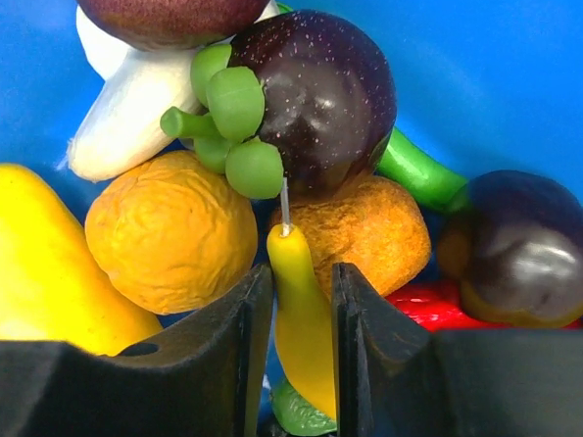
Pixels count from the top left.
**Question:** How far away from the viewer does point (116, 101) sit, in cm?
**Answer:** 14.5 cm.

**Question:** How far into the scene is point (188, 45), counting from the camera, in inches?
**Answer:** 5.0 in, roughly.

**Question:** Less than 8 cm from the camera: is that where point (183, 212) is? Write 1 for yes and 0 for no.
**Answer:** 0

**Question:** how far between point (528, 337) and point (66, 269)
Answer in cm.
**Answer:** Just about 14.5 cm.

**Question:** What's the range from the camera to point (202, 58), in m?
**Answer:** Looks like 0.133 m.

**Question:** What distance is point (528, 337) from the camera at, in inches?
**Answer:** 1.3 in, roughly.

